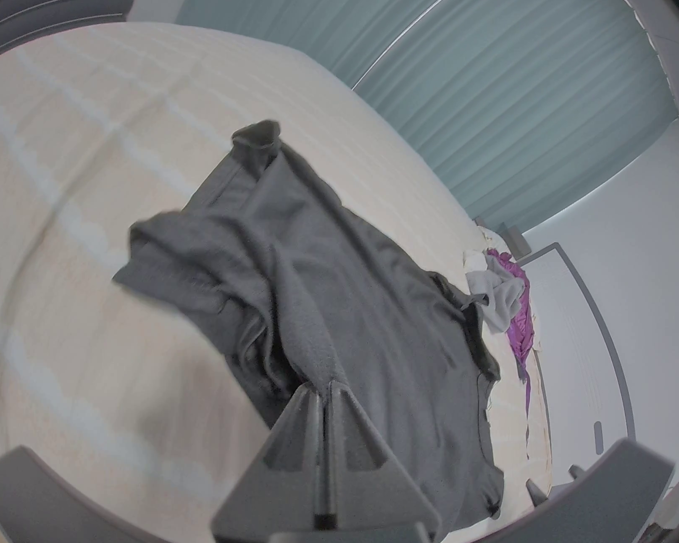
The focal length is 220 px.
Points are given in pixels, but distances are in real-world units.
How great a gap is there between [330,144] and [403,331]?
0.312 metres

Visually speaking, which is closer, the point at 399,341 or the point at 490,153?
the point at 399,341

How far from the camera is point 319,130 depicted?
340 mm

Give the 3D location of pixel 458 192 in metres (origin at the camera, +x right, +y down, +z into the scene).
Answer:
(0.889, -0.585, 1.475)

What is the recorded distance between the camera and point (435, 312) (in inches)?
11.42

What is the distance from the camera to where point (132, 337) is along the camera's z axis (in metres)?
0.080

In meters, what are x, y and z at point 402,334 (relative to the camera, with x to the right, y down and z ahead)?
(0.066, 0.065, 0.219)

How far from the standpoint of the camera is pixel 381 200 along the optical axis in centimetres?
35.8

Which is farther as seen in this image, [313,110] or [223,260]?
[313,110]

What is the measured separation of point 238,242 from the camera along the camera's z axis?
0.422ft

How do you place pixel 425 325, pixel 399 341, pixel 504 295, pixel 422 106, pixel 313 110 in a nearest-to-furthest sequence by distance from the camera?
pixel 399 341
pixel 425 325
pixel 313 110
pixel 504 295
pixel 422 106

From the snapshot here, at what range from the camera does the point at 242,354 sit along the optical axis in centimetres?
10.5

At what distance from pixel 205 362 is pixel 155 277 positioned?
0.053 meters

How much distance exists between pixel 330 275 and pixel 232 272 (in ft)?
0.294

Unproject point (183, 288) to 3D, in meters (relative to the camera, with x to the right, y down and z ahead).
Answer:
(-0.085, 0.009, 0.102)

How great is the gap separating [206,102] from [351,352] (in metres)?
0.314

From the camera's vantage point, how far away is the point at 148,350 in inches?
3.26

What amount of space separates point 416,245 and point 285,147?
0.843 feet

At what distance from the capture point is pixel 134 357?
7.7 cm

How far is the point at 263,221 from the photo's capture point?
0.536 ft

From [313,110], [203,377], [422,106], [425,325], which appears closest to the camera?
[203,377]

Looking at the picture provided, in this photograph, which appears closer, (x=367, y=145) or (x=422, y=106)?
(x=367, y=145)

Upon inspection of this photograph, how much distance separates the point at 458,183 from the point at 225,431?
70.05 inches
